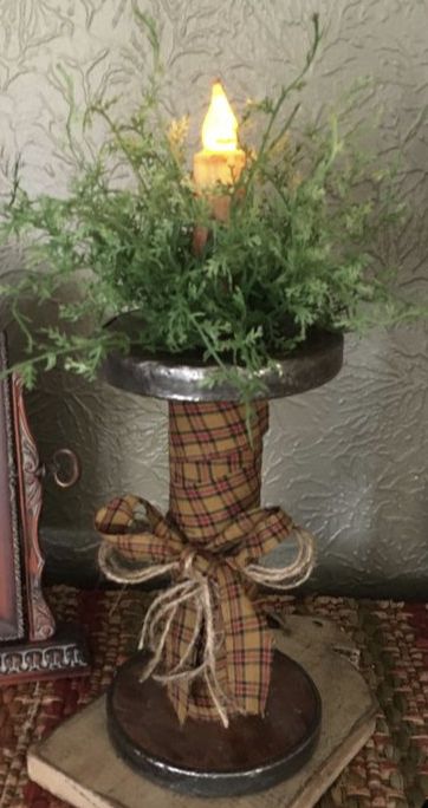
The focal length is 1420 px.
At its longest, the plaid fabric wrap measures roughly 14.6 centimeters.
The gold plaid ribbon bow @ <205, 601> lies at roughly 65.8 centimeters from the camera.
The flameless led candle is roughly 2.0 centimeters across.
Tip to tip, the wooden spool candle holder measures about 19.8 centimeters.
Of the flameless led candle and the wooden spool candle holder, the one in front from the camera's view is the flameless led candle.
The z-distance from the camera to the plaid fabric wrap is 65.7 centimeters.
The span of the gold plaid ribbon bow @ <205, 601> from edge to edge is 8.4 centimeters.
